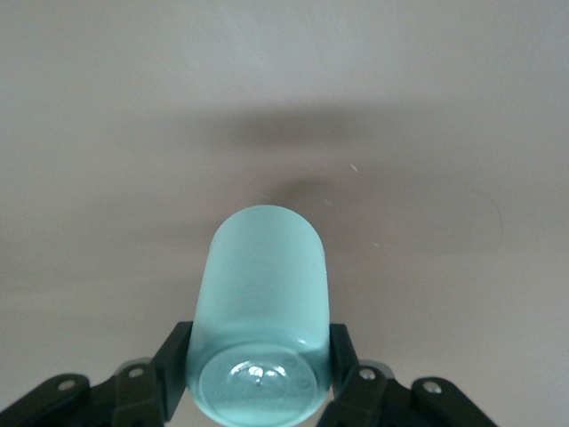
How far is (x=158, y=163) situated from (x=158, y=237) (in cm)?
7.3

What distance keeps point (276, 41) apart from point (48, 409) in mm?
263

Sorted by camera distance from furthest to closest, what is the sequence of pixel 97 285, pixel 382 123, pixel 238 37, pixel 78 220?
pixel 97 285, pixel 78 220, pixel 382 123, pixel 238 37

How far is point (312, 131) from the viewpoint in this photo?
11.51 inches

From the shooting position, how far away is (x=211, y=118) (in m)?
0.29

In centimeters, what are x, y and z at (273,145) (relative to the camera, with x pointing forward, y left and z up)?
(29.6, 1.1, 6.0)

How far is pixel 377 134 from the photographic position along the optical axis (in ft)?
0.96

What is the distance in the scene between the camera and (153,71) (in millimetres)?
274

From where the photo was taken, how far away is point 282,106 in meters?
0.28

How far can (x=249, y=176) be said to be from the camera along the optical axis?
1.005 feet

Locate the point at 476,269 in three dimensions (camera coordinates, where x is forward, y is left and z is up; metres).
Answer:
(0.342, -0.190, -0.054)

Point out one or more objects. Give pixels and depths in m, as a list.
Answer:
- cup (259, 293): 0.134 m

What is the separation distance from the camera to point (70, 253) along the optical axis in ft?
1.09

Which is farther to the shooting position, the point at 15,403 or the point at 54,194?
the point at 54,194

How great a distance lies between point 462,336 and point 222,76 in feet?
1.18

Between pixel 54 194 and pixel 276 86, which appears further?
pixel 54 194

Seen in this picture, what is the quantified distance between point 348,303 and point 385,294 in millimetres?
38

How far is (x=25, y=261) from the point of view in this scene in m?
0.34
